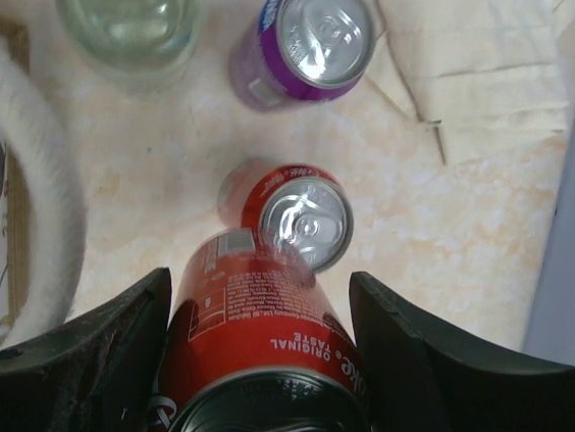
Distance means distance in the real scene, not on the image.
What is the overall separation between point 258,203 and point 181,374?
0.120 metres

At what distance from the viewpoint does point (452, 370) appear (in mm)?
67

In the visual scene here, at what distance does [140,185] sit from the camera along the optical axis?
0.954 ft

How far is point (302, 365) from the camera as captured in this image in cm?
9.5

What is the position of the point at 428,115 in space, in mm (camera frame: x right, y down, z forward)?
(115, -81, 329)

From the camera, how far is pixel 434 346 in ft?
0.259

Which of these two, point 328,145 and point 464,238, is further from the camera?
point 464,238

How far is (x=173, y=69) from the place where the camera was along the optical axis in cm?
19.1

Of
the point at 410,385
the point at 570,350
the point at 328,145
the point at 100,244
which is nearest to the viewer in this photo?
the point at 410,385

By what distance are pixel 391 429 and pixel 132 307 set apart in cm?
7.2

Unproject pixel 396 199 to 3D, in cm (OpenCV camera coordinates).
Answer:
(9.6, -1.4, 35.9)

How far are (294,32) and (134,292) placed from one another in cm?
14.7

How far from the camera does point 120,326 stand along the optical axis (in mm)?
91

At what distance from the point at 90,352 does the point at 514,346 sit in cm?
47.2

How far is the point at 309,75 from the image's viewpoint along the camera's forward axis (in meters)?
0.203

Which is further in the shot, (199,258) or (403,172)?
(403,172)

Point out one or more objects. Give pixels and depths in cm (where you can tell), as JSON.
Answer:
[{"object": "clear bottle", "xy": [134, 14]}, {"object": "purple can", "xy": [311, 39], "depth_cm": 19.9}, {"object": "red cola can", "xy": [255, 331], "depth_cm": 10.2}, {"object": "table", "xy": [163, 168], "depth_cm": 29.4}]

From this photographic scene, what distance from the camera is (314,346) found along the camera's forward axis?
0.102m
